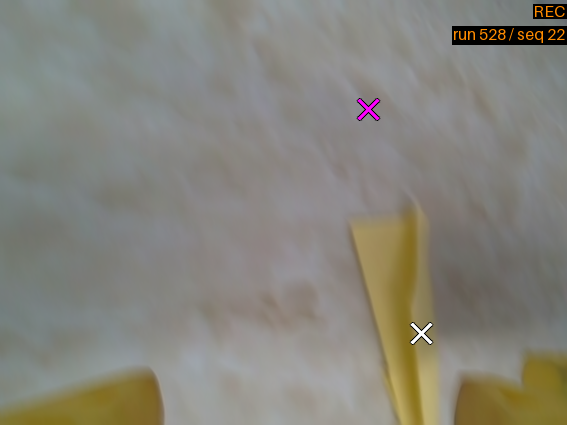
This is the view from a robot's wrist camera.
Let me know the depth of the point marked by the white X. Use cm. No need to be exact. 30 centimetres
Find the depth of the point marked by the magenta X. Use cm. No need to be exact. 36 centimetres
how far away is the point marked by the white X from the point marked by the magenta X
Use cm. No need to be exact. 18 centimetres
